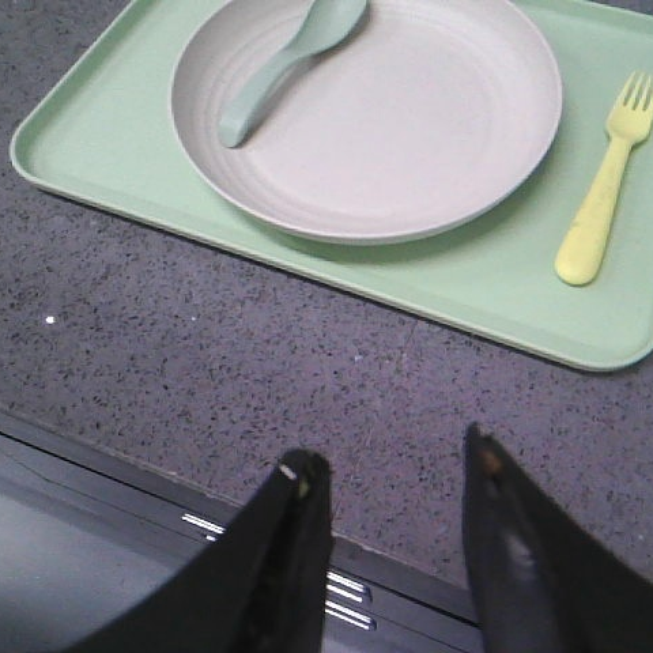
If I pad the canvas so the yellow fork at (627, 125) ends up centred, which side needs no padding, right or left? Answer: Left.
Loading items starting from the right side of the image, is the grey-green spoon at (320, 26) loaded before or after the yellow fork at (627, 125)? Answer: After.
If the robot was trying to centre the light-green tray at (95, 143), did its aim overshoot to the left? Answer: No.
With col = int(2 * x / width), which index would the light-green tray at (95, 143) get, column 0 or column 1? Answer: Column 0.
